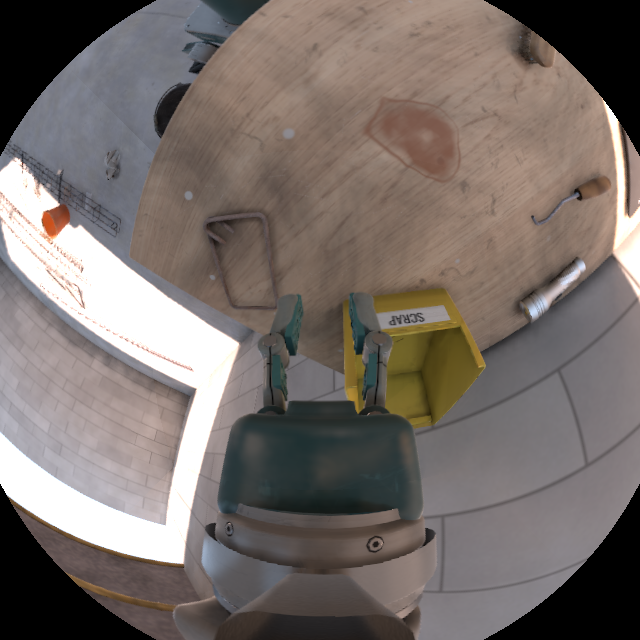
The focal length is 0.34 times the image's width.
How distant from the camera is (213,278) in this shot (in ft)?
0.840

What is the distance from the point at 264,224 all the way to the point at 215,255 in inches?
2.97

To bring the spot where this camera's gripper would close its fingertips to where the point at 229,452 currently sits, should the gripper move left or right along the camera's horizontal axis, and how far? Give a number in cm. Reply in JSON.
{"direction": "left", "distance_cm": 2.9}

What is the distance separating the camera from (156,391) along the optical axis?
2765mm

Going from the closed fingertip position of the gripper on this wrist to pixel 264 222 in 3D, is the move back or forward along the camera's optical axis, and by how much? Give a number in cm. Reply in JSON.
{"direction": "forward", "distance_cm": 7.4}

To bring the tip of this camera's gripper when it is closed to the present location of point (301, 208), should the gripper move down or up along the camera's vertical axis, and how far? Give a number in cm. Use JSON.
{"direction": "up", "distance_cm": 10.6}

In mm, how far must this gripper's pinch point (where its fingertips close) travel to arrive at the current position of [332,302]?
167

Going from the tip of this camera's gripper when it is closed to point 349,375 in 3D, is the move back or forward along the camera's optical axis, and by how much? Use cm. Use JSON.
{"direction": "forward", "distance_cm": 8.2}

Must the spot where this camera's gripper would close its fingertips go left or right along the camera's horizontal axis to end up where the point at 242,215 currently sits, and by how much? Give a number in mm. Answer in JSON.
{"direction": "left", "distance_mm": 79}

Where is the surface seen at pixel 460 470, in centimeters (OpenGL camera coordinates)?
(27.4, -29.3, -28.6)

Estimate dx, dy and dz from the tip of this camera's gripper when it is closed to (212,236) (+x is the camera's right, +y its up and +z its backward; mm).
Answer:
(-118, 87, -81)

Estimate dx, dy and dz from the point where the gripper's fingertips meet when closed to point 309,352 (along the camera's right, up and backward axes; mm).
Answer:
(-21, -59, -254)

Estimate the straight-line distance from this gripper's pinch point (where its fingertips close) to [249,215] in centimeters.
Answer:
14.0

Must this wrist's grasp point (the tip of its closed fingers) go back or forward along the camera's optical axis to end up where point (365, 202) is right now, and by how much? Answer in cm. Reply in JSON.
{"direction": "forward", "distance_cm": 6.5}

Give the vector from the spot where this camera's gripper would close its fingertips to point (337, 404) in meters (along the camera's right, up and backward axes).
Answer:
(0.002, -0.029, 0.056)

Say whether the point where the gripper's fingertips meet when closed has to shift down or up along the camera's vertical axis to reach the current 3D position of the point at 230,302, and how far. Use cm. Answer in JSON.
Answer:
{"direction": "up", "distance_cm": 2.2}

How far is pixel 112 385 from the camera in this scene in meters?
2.207

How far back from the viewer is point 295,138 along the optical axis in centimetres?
14.0

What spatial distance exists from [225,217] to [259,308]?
13.6cm

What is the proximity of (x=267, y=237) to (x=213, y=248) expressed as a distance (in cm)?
6.8
